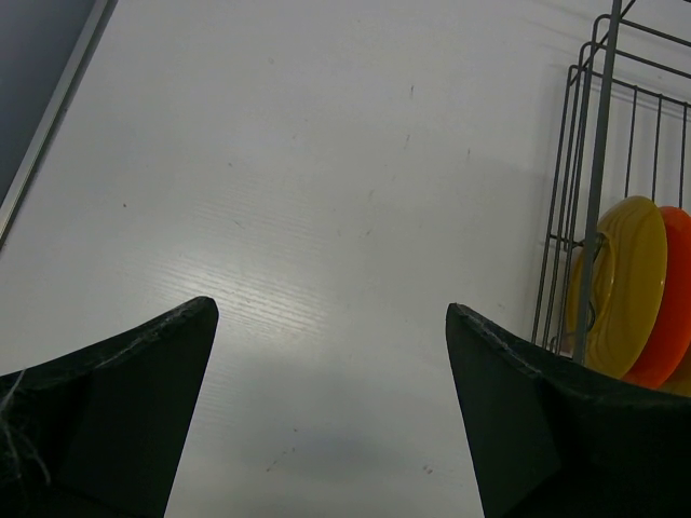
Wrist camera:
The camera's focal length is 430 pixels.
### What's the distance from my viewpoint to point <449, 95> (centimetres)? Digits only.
42.9

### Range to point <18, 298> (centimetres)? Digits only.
33.8

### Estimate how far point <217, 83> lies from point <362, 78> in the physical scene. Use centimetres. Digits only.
14.0

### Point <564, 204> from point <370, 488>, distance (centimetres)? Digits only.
32.0

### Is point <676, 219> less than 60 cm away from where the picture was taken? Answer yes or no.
Yes.

